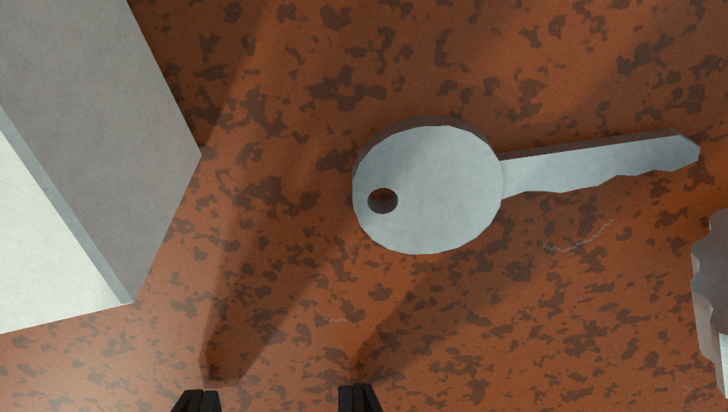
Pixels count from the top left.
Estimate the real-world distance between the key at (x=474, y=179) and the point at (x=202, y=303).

I'd say 4.5 centimeters.

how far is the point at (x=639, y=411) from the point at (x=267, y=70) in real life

approx 9.0 centimeters

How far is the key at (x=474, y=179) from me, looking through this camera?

Around 7.0 centimeters.

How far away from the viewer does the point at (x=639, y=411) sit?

The point at (x=639, y=411) sits about 10.2 centimeters away.

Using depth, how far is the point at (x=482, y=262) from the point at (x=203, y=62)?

About 4.7 centimeters, straight-line.

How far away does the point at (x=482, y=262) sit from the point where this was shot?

Roughly 8.2 centimeters.

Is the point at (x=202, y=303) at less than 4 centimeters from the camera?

no

